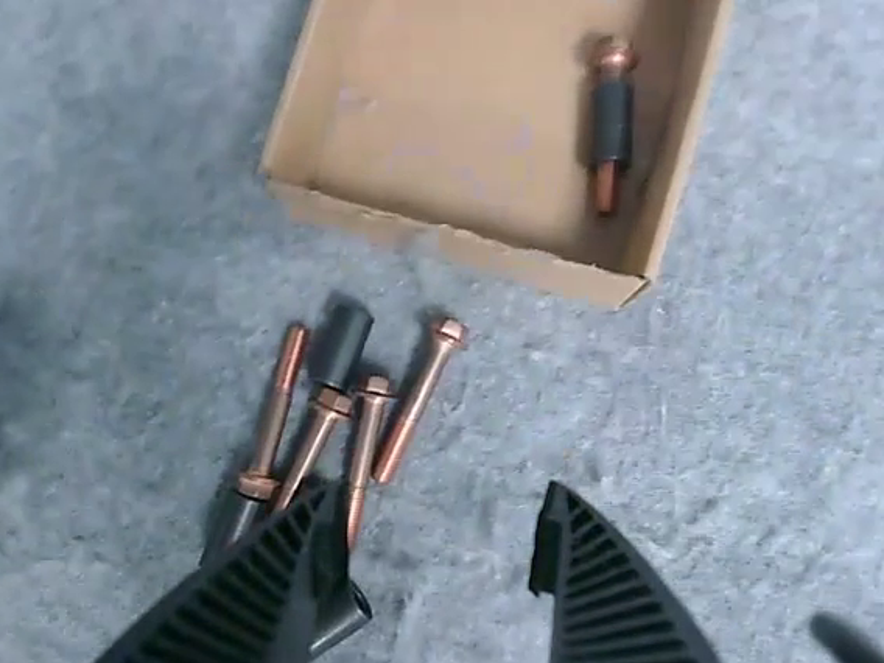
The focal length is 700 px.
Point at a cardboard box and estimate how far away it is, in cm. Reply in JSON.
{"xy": [417, 140], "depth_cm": 31.3}
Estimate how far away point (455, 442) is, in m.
0.299
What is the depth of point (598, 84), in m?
0.301
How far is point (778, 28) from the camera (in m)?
0.308
